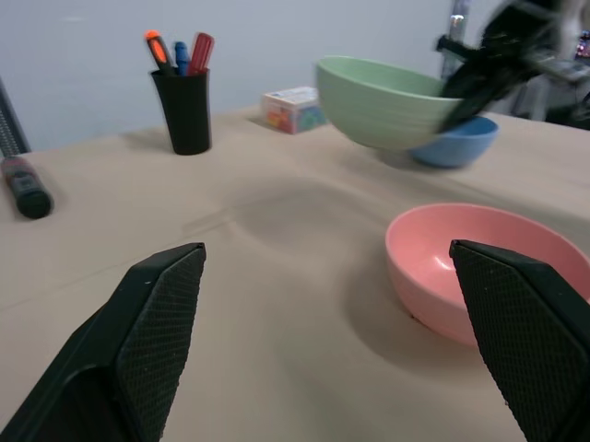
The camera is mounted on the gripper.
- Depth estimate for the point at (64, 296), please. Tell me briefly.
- The point at (64, 296) lies at roughly 29.9 cm from the camera.
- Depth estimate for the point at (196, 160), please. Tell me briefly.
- The point at (196, 160) lies at roughly 55.1 cm from the camera.
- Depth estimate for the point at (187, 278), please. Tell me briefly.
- The point at (187, 278) lies at roughly 8.9 cm from the camera.
